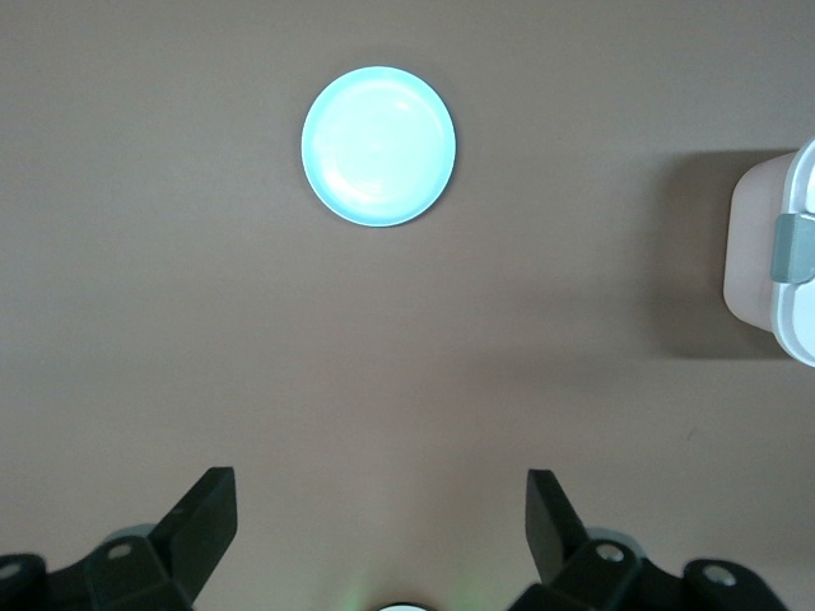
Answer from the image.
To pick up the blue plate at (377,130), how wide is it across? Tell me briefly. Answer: Somewhere near 18.4 cm.
